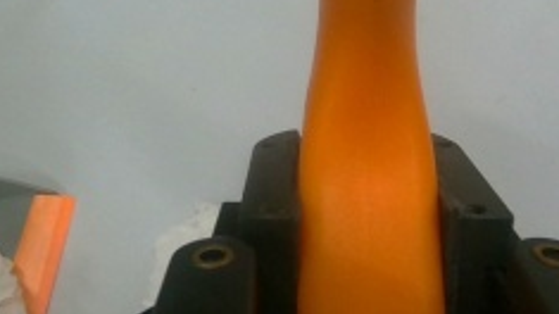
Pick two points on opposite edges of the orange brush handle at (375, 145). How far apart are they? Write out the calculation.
Actual span: about 2.2 cm
Opposite edges: (303, 145), (431, 145)
Span in pixels = 431 - 303 = 128 px
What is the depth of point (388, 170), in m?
0.084
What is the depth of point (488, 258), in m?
0.076
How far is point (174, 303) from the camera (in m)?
0.062
